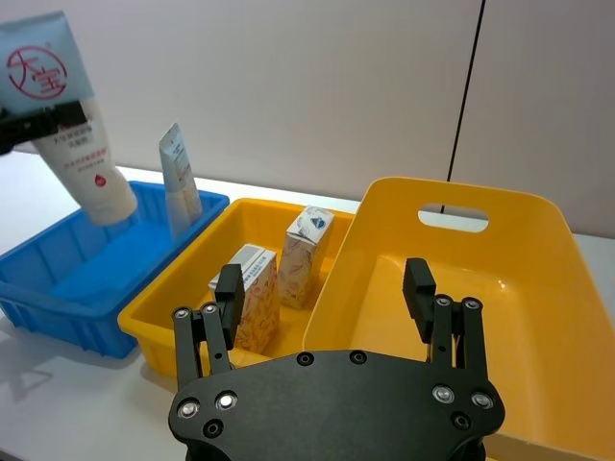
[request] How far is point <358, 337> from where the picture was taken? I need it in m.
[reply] 0.40 meters.
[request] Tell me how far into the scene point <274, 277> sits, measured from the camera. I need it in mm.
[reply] 360 millimeters.
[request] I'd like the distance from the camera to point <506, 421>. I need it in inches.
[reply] 13 inches.
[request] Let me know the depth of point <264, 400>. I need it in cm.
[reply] 11 centimeters.
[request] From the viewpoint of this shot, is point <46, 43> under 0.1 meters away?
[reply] No.
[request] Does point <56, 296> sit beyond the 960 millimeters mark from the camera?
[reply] No.
